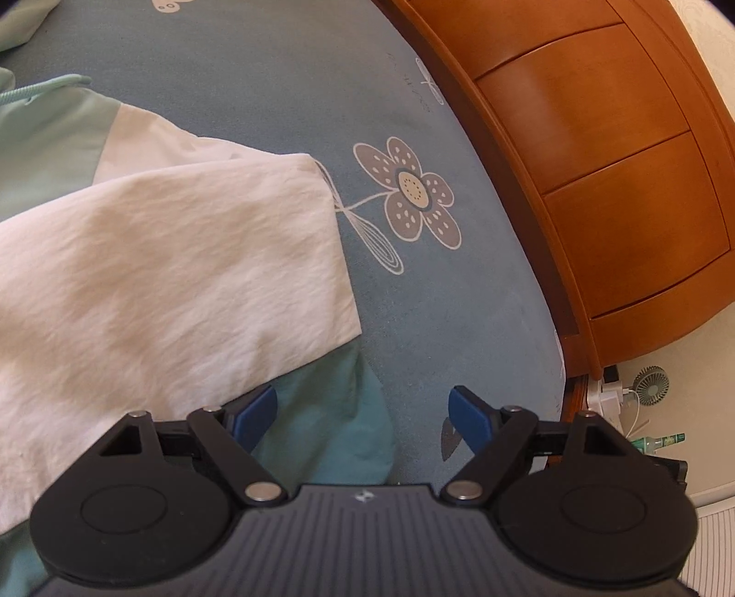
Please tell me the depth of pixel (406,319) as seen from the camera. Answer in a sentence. The range from the camera to pixel (406,319) is 27.9cm.
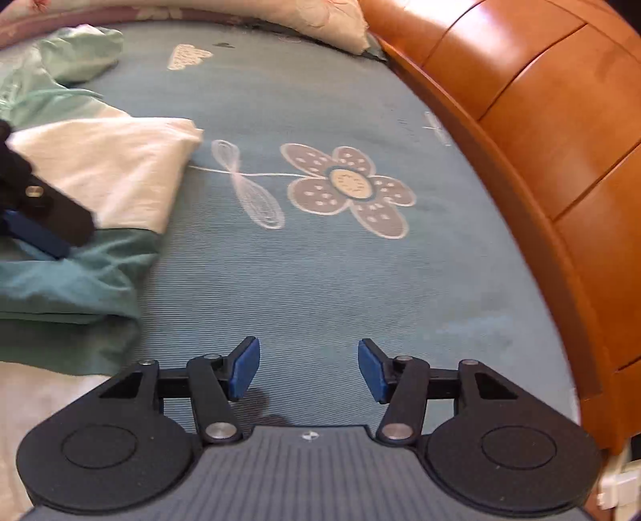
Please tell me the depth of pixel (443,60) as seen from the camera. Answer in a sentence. The range from the camera to pixel (443,60) is 52.5cm.
